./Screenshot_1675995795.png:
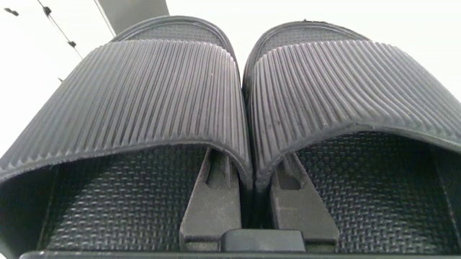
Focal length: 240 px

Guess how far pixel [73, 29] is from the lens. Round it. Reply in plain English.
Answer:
From the lens, pixel [73, 29] is about 0.54 m away.
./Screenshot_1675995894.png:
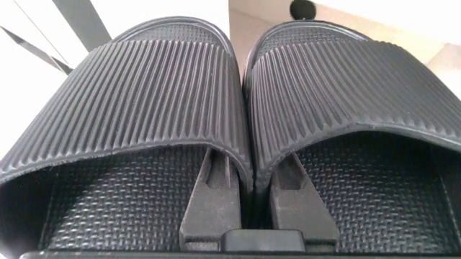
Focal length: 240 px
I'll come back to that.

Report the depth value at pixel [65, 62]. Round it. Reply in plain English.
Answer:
By my estimate, pixel [65, 62] is 0.78 m from the camera.
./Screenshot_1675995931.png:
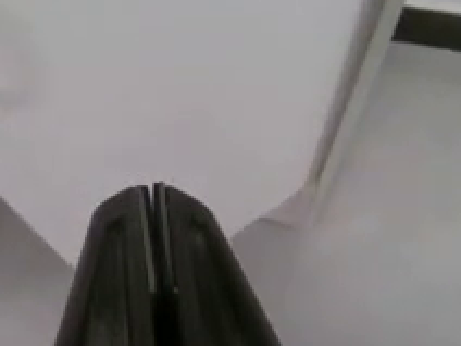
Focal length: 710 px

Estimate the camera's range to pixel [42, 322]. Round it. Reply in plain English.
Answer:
From the lens, pixel [42, 322] is about 0.97 m away.
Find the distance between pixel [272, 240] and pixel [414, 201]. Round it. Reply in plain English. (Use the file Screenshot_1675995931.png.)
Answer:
The 3D distance between pixel [272, 240] and pixel [414, 201] comes to 0.20 m.
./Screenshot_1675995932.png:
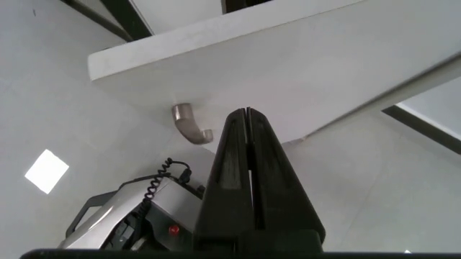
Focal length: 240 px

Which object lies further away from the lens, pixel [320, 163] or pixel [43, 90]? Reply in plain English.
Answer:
Depth comparison of pixel [320, 163] and pixel [43, 90]: the farther is pixel [43, 90].
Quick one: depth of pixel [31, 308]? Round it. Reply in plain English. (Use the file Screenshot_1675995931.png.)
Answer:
The distance between the lens and pixel [31, 308] is 0.98 m.
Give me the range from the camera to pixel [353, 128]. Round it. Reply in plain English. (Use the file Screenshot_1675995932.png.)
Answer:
Along the camera's viewing axis, pixel [353, 128] is 0.94 m out.
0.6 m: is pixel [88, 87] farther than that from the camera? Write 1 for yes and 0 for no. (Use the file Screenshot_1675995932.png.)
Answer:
1
